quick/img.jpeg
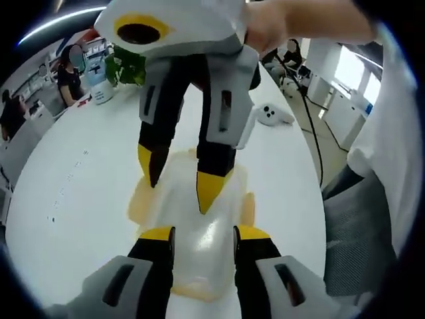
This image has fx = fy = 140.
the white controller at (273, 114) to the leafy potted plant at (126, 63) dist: 51 cm
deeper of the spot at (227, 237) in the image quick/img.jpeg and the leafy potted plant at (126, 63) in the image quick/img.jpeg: The leafy potted plant at (126, 63) in the image quick/img.jpeg
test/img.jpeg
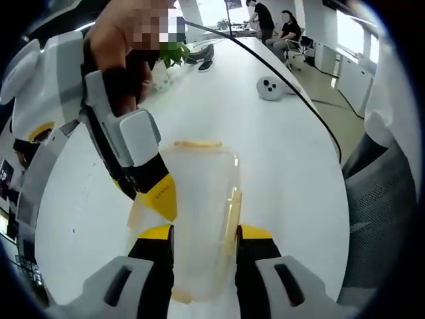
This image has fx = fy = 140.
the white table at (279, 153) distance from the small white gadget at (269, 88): 18 cm
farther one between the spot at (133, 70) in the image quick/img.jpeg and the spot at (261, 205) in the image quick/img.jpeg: The spot at (133, 70) in the image quick/img.jpeg
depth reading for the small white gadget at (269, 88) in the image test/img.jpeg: 30 cm
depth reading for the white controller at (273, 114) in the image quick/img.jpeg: 35 cm
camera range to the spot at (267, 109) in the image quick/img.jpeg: 36 cm
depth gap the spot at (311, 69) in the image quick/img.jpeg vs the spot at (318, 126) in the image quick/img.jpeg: 40 cm
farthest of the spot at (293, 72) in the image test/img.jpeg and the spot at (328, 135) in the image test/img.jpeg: The spot at (293, 72) in the image test/img.jpeg
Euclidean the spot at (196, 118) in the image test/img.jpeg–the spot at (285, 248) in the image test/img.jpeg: 31 cm
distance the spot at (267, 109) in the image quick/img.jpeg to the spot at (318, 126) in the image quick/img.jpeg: 237 cm
